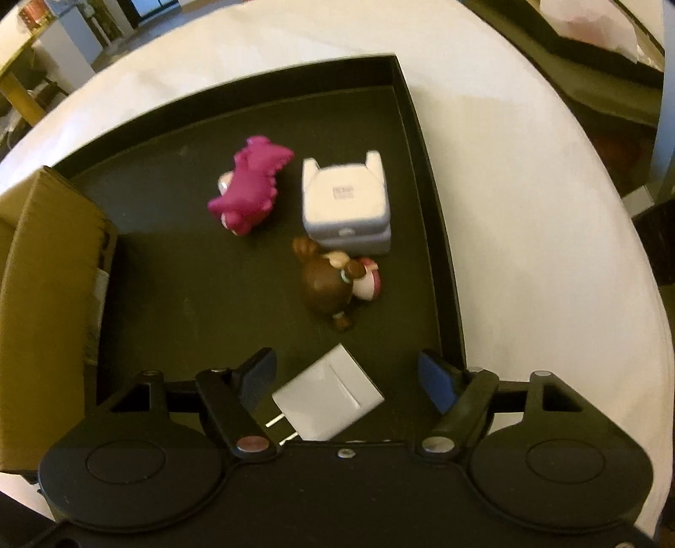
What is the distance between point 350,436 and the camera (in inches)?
5.89

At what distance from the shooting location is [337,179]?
153 mm

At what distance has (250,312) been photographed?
177 millimetres

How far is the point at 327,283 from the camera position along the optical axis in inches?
5.92

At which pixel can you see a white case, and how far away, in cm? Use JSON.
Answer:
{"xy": [346, 202], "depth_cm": 14.8}

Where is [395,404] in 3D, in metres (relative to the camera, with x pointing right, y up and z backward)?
(0.025, -0.065, -0.153)

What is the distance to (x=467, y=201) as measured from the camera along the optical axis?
184 mm

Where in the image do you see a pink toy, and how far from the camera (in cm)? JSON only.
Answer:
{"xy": [252, 185], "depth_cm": 17.4}

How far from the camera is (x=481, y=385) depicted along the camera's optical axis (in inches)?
3.22

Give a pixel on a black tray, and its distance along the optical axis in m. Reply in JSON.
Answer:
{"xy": [426, 168], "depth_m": 0.164}

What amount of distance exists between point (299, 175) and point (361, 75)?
0.10 meters

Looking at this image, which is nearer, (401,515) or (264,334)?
(401,515)

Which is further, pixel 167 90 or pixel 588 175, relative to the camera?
pixel 167 90

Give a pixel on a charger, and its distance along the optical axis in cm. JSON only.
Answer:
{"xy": [329, 400], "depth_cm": 14.3}

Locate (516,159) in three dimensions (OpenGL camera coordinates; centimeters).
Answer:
(12.2, 8.6, -19.2)

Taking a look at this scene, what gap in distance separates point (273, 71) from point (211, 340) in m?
0.20

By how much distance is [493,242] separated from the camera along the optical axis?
0.17m

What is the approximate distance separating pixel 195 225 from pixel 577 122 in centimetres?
33.1

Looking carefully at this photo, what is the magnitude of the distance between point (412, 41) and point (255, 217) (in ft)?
0.86

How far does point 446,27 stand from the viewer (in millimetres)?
268

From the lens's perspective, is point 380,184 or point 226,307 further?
point 226,307
